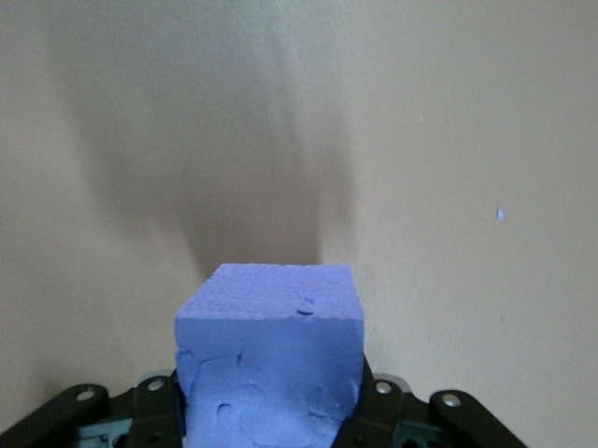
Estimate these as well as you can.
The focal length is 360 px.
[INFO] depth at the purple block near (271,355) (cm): 11.1
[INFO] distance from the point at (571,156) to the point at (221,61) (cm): 20.1
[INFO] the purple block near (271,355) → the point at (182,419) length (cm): 3.7
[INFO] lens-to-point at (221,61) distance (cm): 18.8
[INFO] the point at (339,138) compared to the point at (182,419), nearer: point at (182,419)
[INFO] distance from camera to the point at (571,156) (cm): 20.4
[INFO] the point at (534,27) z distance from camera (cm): 19.0
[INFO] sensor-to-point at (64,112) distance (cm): 19.0
